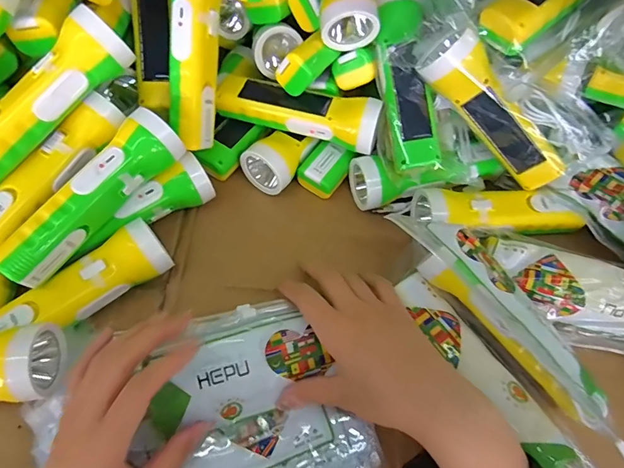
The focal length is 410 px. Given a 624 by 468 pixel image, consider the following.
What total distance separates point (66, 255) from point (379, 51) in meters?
0.329

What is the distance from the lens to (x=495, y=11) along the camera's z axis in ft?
1.061

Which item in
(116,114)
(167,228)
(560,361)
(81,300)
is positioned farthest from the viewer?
(167,228)

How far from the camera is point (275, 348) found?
1.040 feet

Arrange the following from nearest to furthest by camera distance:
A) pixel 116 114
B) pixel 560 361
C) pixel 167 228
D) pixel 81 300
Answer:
pixel 560 361
pixel 81 300
pixel 116 114
pixel 167 228

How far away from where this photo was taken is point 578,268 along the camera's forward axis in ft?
1.163

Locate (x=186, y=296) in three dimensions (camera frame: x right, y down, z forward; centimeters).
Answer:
(-11.5, 5.8, 37.6)

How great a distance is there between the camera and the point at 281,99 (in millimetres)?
420

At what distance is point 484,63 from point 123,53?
0.299 meters

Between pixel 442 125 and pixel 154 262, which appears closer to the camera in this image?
pixel 154 262

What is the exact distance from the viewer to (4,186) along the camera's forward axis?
33.2 centimetres

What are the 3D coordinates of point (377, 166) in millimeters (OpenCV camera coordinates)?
(64, -65, 397)

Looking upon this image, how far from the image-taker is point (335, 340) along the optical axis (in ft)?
0.982

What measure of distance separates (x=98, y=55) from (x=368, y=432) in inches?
14.44

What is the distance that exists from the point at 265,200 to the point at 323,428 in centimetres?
22.7

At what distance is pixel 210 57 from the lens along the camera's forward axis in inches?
14.51

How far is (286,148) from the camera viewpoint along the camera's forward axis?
416mm

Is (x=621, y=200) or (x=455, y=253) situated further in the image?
(x=621, y=200)

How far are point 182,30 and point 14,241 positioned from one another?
216 millimetres

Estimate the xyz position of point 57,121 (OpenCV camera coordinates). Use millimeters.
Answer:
(-208, -92, 333)

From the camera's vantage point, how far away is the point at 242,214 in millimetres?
423

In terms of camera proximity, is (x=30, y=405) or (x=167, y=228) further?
(x=167, y=228)

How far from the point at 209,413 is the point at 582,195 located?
15.30 inches
